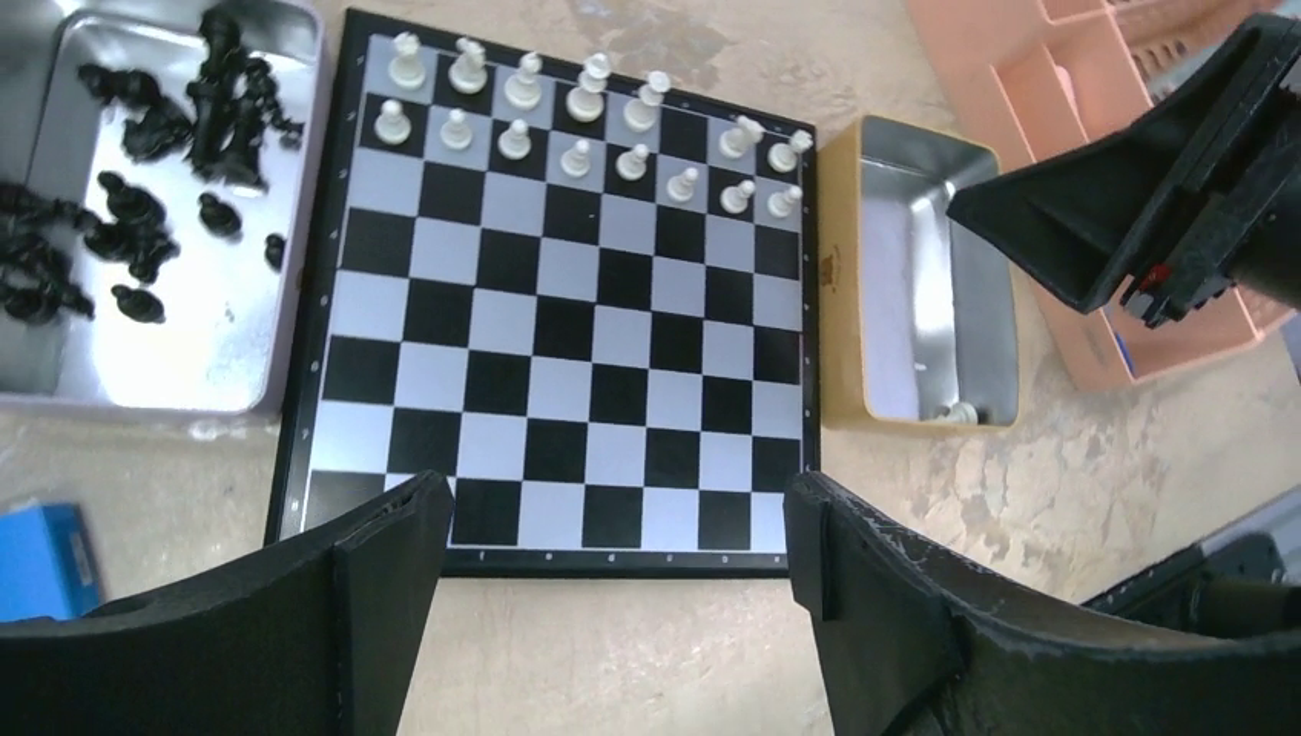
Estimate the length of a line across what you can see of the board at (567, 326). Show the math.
True span ~ 24.9 cm
Opposite edges: (528, 574), (600, 118)
Span in pixels = sqrt((600 - 528)**2 + (574 - 118)**2) = 462 px
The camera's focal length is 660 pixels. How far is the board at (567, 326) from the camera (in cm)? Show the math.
Distance from the camera = focal length * true span / span in pixels = 660 * 24.9 / 462 = 35.6 cm
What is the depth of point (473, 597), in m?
0.32
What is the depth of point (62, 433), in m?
0.28
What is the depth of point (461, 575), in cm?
30.8
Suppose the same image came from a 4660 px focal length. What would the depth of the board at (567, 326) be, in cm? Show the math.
Distance from the camera = focal length * true span / span in pixels = 4660 * 24.9 / 462 = 251.2 cm
